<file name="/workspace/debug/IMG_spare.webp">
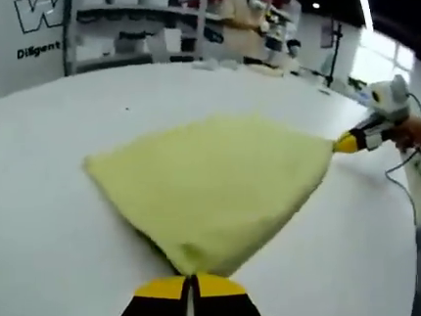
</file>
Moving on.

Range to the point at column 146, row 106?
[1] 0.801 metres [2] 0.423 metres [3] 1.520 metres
[2]
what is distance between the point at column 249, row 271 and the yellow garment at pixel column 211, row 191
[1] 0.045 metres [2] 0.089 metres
[2]
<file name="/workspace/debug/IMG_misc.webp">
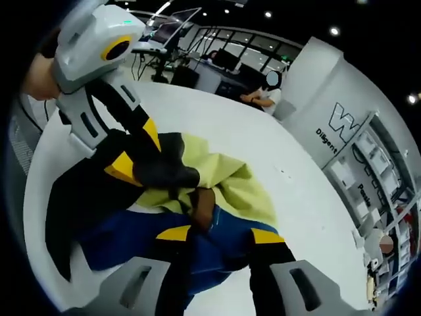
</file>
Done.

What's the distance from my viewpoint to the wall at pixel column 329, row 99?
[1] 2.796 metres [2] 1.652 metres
[2]
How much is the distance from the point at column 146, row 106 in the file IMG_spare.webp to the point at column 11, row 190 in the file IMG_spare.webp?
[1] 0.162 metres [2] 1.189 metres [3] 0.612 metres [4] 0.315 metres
[4]
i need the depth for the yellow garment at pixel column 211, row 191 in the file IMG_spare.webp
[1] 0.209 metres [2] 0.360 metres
[1]
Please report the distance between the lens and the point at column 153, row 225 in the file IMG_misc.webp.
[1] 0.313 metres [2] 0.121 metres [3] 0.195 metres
[2]
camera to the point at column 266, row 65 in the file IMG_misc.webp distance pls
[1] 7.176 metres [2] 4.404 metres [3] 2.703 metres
[3]
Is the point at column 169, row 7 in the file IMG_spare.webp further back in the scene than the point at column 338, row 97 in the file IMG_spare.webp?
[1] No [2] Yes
[2]
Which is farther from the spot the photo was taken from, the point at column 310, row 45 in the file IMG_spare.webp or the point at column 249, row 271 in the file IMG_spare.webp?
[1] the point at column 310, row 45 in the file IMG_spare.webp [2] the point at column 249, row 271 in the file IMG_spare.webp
[1]
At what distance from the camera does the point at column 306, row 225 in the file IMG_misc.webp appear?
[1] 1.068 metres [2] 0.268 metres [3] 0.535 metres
[2]
